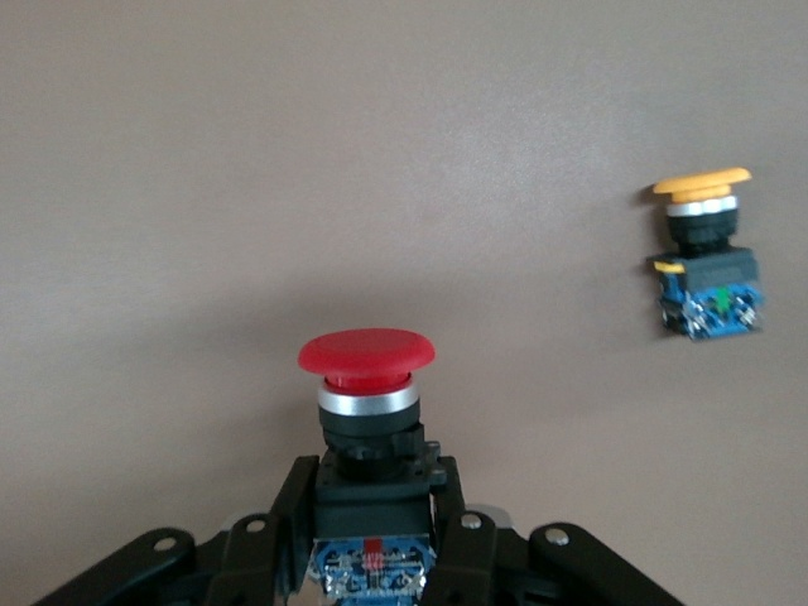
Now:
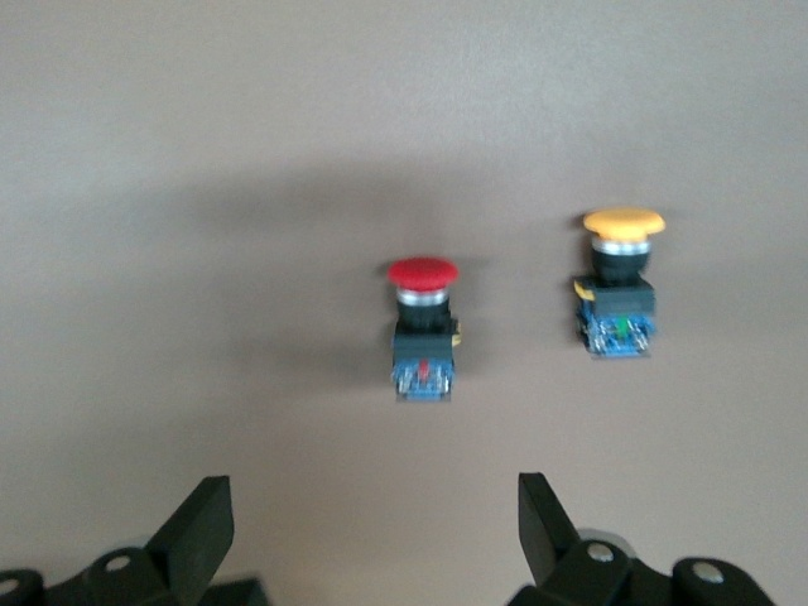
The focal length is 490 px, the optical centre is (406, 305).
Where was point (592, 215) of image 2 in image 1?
[660, 182]
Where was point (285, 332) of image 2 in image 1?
hidden
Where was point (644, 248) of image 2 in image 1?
[731, 202]
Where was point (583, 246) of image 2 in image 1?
[656, 222]
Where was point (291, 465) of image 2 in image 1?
hidden
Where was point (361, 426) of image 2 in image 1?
hidden
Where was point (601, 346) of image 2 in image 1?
[701, 326]
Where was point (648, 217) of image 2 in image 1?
[727, 170]
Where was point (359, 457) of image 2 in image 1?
hidden
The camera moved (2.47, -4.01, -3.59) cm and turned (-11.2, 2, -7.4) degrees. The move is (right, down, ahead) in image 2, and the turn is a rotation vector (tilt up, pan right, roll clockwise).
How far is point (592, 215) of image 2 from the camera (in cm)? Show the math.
Match in image 1: (660, 182)
Lens distortion: small
Without the rotation = (660, 182) rotated by (11.2, -2, 7.4) degrees = (675, 113)
Parallax in y = 113 - 215 = -102 px
Pixels from centre = 113 - 305 = -192 px
Depth = (focal length * move down - pixels from centre * move ahead) / parallax = (490 * (-4.01) - (-192) * (-3.59)) / (-102) = (-1964.9 - 689.28) / (-102) = -2654.18 / (-102) = 26.0 cm
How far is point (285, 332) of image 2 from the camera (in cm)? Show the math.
Match in image 1: hidden, so can't triangulate
Depth by eye ~ 30.0 cm
